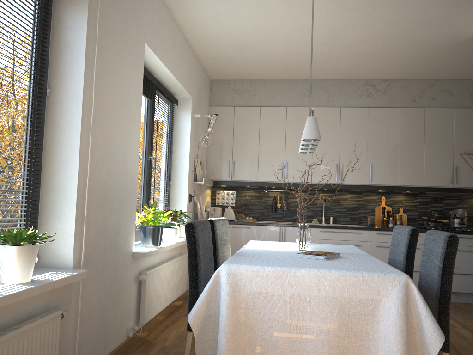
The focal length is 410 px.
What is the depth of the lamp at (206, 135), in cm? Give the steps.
Opposite edges: (205, 114), (205, 147)
True size ≈ 37.1 cm
Size in pixels = 147 - 114 = 33 px
Distance = focal length × true size / size in pixels = 410 × 37.1 / 33 = 460.9 cm
